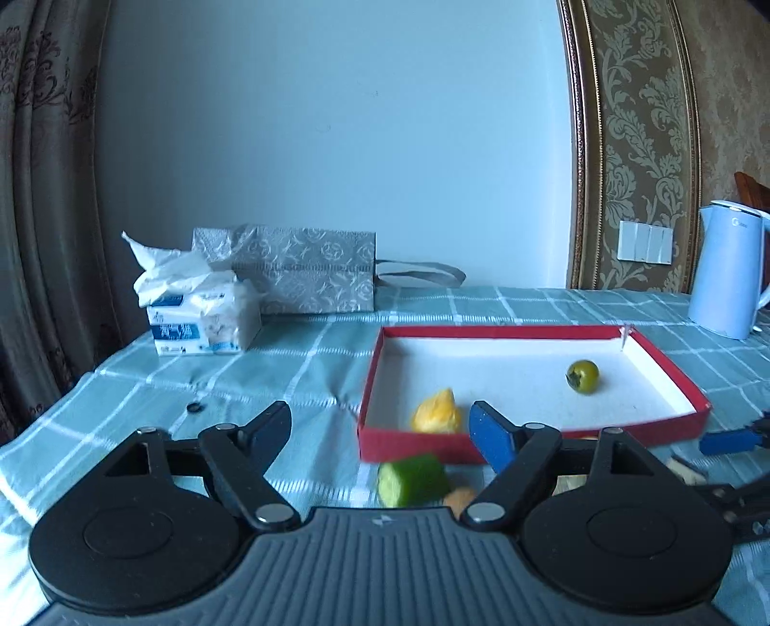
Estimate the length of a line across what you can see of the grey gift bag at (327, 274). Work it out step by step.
True size ≈ 12.0 cm
Opposite edges: (325, 312), (330, 230)
Size in pixels = √((330 - 325)² + (312 - 230)²) = 82 px
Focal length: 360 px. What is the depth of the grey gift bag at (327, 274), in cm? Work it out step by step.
Distance from the camera = focal length × true size / size in pixels = 360 × 12.0 / 82 = 52.7 cm
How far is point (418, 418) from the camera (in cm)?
27.5
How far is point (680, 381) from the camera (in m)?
0.27
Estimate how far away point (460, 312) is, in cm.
53.7
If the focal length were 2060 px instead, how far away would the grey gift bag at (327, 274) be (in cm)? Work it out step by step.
Distance from the camera = focal length × true size / size in pixels = 2060 × 12.0 / 82 = 301.5 cm
